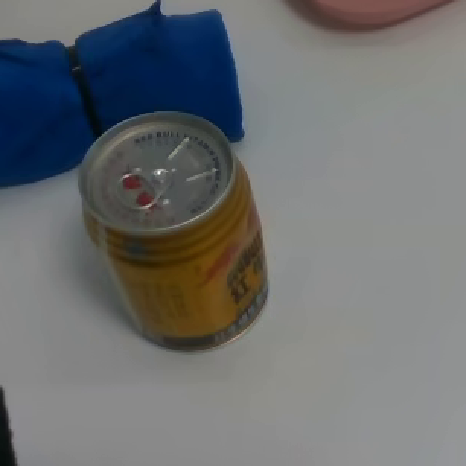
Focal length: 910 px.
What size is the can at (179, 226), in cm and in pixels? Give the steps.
Real span ≈ 10.5 cm
Opposite edges: (126, 120), (234, 337)
Span in pixels = √((234 - 126)² + (337 - 120)²) = 242 px
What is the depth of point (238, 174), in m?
0.36
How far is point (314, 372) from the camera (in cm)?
40.2
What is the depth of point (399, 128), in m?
0.49
